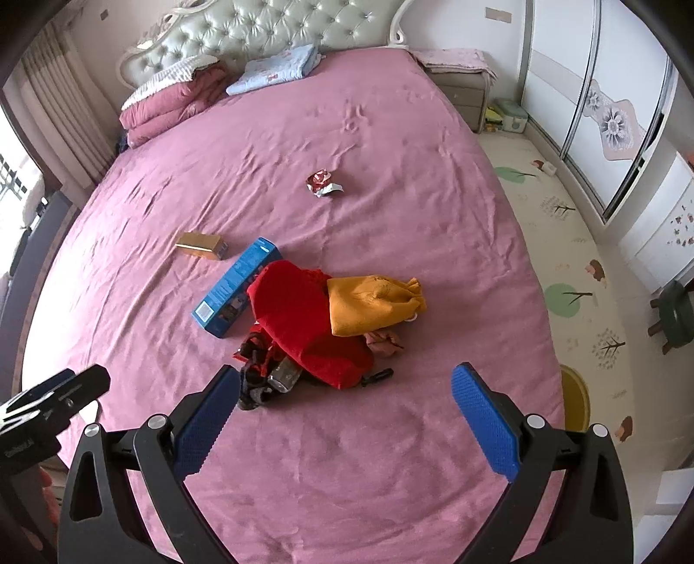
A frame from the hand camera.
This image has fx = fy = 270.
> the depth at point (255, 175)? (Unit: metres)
0.594 m.
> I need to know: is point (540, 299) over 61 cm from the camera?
no
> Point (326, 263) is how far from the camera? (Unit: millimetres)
The camera is 435 mm from point (326, 263).
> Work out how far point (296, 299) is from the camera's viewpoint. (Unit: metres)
0.358 m.
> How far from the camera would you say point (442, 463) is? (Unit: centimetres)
The camera is 26.9 cm from point (442, 463).
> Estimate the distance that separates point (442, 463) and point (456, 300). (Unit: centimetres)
Close to 23.3 cm.
